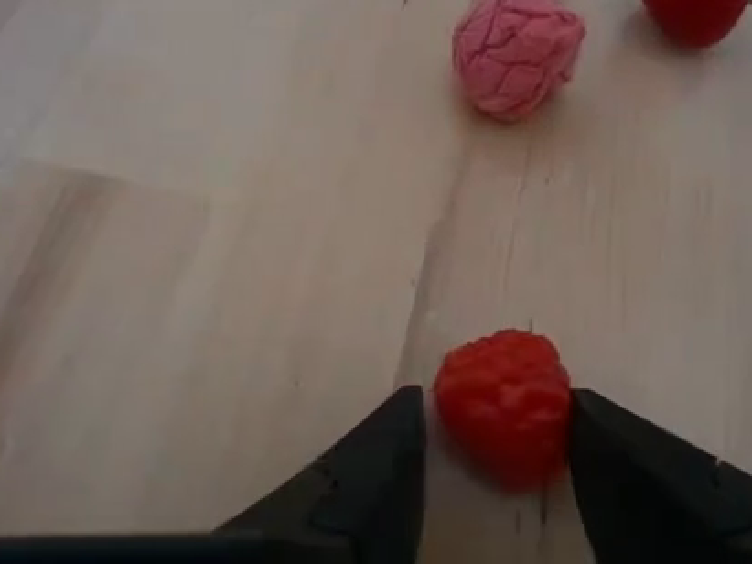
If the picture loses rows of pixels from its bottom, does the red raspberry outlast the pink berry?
no
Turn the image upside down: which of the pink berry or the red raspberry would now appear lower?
the pink berry
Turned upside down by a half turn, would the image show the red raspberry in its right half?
no
